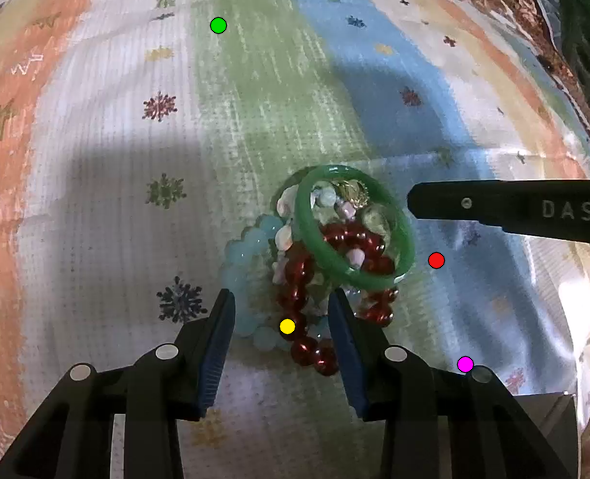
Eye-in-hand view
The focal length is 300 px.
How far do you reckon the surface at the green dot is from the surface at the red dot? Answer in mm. 245
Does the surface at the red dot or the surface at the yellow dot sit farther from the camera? surface at the red dot
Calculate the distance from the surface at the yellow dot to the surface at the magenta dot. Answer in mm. 119
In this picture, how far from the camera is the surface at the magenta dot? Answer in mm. 151
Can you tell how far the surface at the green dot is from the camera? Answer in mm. 195
